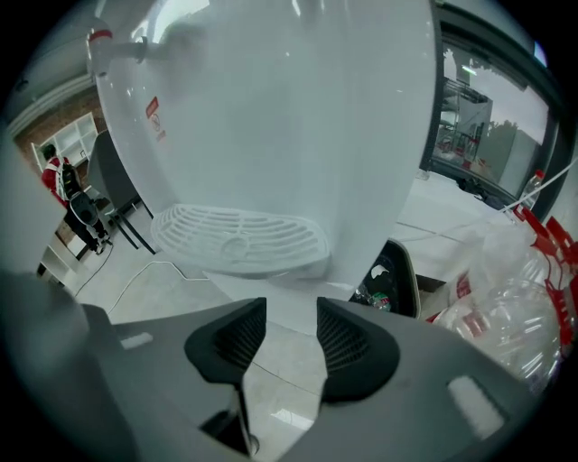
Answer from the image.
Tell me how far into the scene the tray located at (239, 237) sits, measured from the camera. 9.9 centimetres.
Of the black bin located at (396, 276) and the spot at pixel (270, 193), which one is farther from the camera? The black bin located at (396, 276).
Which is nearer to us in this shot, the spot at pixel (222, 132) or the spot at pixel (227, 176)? The spot at pixel (222, 132).
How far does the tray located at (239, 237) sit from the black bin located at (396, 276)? 45.0 centimetres.
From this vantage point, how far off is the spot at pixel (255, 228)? 10.3 centimetres.
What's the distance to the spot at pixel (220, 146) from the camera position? 7.8 centimetres.
